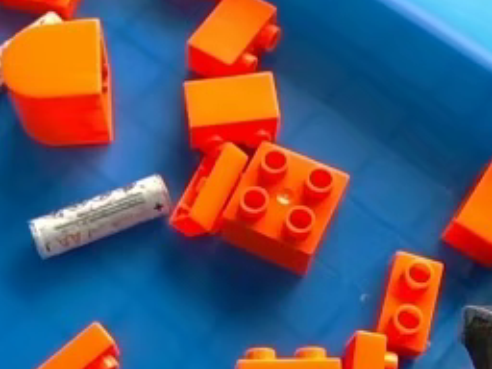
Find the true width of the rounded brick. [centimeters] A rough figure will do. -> 3 cm
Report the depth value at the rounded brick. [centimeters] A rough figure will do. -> 24 cm
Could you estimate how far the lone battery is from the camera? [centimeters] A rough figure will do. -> 25 cm
